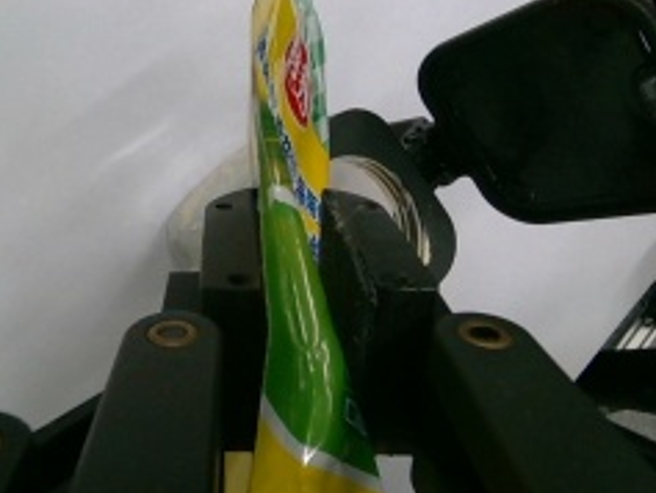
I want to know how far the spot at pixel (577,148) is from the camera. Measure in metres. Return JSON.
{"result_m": 0.194}
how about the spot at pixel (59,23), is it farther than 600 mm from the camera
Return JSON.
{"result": false}
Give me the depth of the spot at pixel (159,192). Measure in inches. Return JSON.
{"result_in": 10.0}
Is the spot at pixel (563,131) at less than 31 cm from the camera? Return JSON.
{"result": true}
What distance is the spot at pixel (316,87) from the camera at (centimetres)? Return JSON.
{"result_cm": 10.7}
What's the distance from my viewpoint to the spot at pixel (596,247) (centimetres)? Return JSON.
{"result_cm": 40.4}
